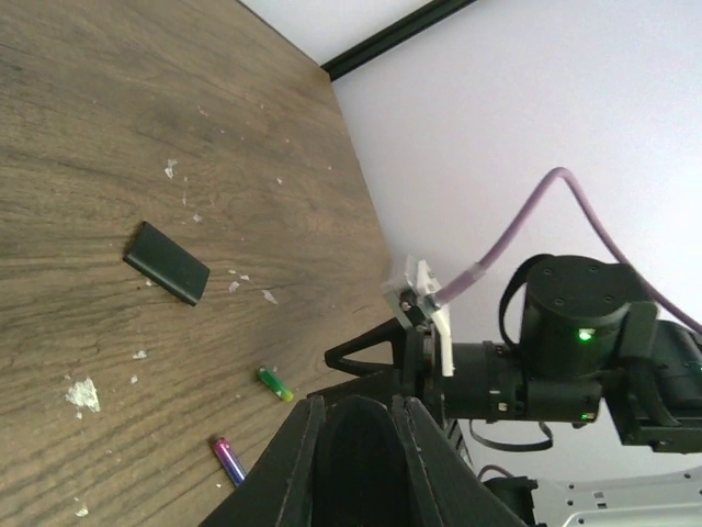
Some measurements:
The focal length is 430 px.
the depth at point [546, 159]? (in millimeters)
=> 753 mm
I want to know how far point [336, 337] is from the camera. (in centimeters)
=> 51.9 cm
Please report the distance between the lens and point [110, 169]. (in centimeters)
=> 30.6 cm
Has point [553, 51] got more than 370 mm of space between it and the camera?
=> yes
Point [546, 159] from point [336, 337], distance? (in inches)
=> 20.0 in
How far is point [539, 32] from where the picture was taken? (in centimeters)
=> 74.9 cm
